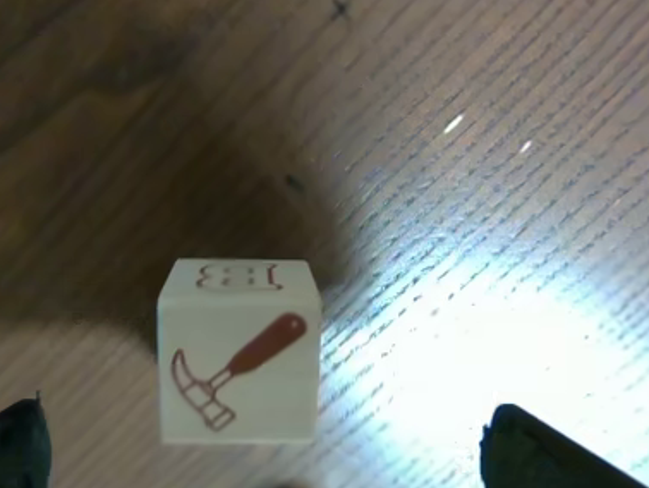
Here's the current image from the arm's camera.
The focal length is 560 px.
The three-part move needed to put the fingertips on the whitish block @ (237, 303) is 0.2 inches to the left, 0.6 inches up and 0.6 inches forward.
